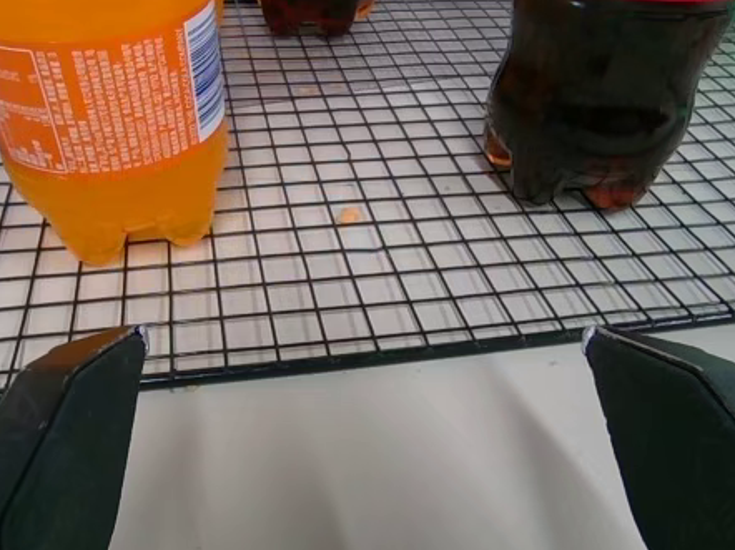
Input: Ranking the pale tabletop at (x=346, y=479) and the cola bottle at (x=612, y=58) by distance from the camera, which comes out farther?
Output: the cola bottle
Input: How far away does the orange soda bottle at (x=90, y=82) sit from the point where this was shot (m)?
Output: 0.15 m
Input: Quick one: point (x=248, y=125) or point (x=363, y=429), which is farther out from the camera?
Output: point (x=248, y=125)
